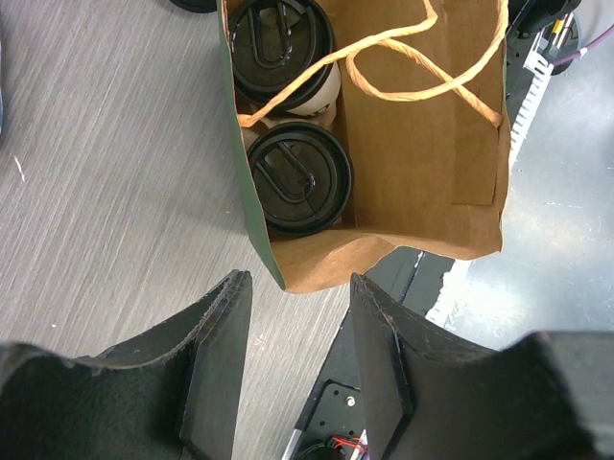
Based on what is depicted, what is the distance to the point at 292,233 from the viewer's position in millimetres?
295

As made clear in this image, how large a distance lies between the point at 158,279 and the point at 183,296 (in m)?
0.032

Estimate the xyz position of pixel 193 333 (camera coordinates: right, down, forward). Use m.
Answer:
(-0.026, 0.023, 0.084)

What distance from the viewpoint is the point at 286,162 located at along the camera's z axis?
287mm

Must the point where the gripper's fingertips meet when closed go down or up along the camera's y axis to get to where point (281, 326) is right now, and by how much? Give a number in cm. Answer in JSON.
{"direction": "down", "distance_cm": 9.0}

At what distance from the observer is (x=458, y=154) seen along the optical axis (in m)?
0.220

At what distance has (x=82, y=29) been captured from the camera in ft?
1.197

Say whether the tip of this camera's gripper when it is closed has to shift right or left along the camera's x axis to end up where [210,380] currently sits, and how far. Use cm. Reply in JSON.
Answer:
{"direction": "left", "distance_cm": 1.8}

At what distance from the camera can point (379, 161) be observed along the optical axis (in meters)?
0.327

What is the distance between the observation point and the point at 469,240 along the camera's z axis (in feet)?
0.671

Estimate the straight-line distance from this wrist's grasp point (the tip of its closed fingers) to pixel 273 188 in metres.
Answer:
0.147

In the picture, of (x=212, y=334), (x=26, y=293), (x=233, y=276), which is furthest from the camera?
(x=26, y=293)

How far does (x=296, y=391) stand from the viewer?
44.4 cm

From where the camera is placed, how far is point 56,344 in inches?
14.98

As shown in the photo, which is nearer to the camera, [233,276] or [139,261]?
[233,276]

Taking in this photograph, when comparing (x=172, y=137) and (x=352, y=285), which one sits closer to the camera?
(x=352, y=285)

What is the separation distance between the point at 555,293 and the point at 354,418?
1.065ft

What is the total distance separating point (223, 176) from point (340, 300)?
0.196 m

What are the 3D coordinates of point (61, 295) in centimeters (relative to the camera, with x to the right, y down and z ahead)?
(-25.0, 6.5, 37.8)

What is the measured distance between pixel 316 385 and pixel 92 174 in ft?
1.113

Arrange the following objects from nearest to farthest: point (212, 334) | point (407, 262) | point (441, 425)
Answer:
1. point (441, 425)
2. point (212, 334)
3. point (407, 262)

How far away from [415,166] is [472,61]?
85mm

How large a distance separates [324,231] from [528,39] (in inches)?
15.76

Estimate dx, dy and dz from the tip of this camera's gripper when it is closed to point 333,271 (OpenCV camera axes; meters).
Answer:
(0.015, 0.000, 0.024)

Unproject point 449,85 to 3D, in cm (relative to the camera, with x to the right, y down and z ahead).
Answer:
(5.3, -5.4, 13.9)

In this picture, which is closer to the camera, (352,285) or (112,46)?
(352,285)

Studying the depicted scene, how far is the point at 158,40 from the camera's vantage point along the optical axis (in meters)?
0.381
